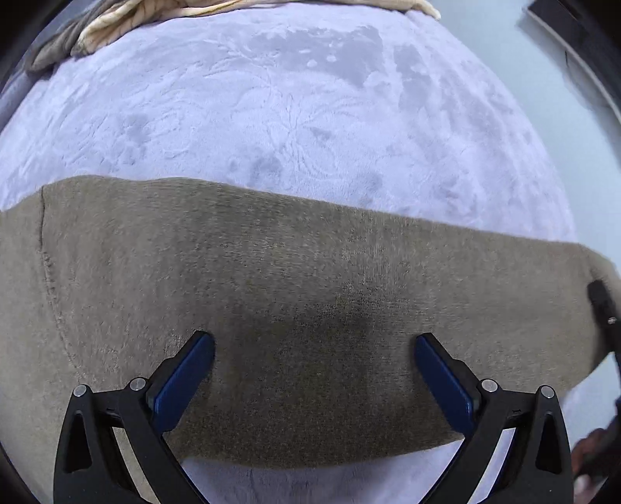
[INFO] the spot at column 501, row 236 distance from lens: 13.3 cm
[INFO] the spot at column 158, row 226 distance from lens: 10.1 cm
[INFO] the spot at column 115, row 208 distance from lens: 9.7 cm
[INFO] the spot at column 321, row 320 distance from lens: 10.7 cm
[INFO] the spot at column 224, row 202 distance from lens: 10.9 cm
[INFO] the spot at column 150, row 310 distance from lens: 9.3 cm
